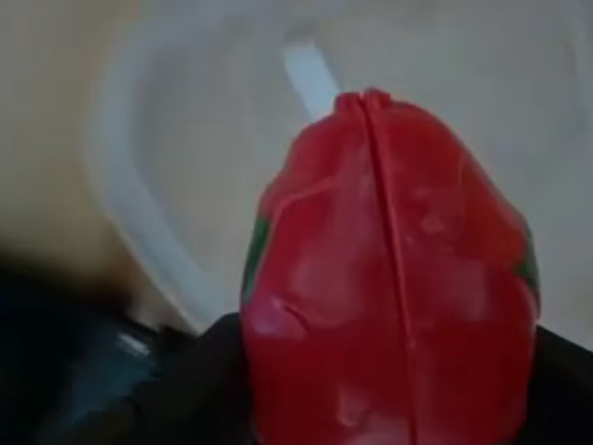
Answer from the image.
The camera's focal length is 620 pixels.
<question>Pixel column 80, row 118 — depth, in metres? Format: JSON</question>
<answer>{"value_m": 0.220}</answer>
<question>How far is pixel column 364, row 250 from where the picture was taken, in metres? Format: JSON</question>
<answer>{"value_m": 0.076}</answer>
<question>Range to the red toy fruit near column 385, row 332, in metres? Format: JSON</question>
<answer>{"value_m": 0.075}</answer>
